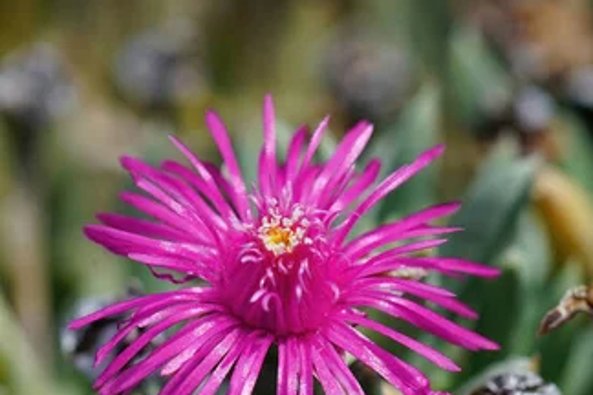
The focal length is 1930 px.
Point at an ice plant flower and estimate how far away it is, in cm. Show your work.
Location: (277, 293)
Opposite edges: (79, 319), (489, 275)
Apparent size = sqrt((489 - 79)^2 + (319 - 275)^2) = 412 px
Actual size: about 4.0 cm
Depth = focal length * actual size / apparent size = 1930 * 4.0 / 412 = 18.7 cm
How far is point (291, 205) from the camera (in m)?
0.192
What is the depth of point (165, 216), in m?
0.190
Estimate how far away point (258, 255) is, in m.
0.184
